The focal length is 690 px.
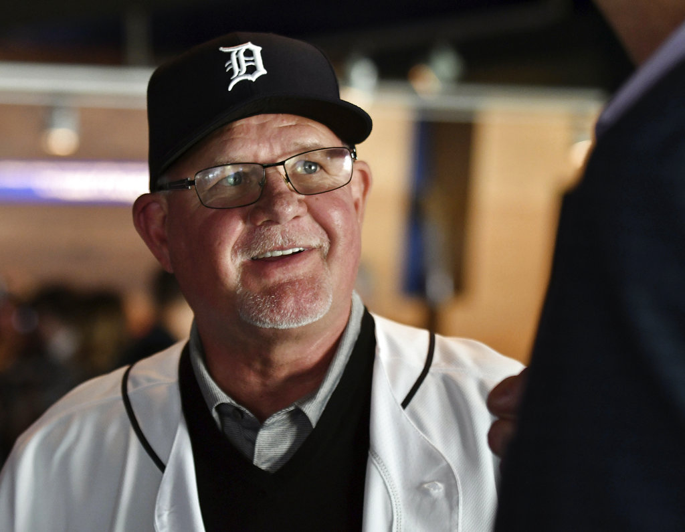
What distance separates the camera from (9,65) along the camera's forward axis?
4441 mm

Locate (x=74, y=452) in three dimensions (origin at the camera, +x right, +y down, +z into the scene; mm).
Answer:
(-547, 381, 1408)

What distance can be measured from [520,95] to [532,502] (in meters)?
5.38

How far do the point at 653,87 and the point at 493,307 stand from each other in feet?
19.9

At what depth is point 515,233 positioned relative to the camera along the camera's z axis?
6324 millimetres

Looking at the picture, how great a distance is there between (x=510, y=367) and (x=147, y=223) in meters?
0.85

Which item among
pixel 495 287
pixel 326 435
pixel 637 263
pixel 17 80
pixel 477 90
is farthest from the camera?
pixel 495 287

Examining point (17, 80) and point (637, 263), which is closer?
point (637, 263)

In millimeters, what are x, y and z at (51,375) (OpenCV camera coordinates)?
(-1602, 605, 3803)

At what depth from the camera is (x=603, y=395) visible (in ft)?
1.34

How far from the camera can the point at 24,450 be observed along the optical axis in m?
1.44

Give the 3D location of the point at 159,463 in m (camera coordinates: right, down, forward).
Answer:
(-0.35, 0.38, 1.32)

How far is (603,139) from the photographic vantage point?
40 cm

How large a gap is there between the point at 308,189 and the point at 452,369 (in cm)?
46

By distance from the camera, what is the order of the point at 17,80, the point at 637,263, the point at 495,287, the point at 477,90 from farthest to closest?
the point at 495,287, the point at 477,90, the point at 17,80, the point at 637,263

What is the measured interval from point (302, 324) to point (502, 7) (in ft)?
12.4

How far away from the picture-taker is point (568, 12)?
5.44 meters

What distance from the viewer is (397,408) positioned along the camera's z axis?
1.28m

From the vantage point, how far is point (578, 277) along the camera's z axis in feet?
1.34

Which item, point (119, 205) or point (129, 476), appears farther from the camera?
point (119, 205)

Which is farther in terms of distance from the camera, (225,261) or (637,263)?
(225,261)

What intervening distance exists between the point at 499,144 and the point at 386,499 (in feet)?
17.6

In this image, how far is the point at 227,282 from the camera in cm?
135
